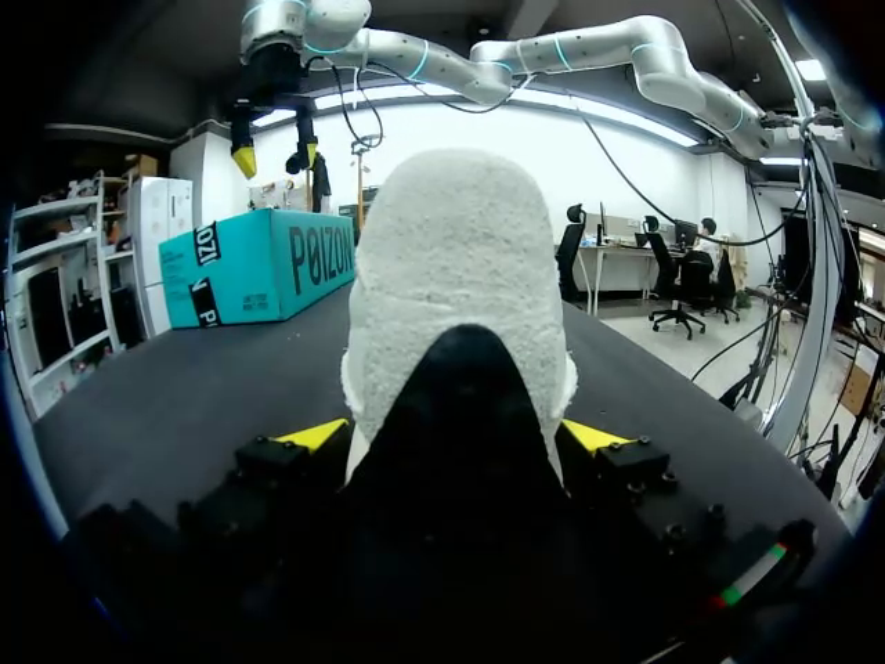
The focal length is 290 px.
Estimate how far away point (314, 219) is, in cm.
45.3
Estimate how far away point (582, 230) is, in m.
2.09
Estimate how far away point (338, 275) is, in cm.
57.9
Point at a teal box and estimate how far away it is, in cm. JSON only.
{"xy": [264, 264], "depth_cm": 33.0}
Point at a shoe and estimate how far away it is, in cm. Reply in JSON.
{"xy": [457, 277], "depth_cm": 6.9}
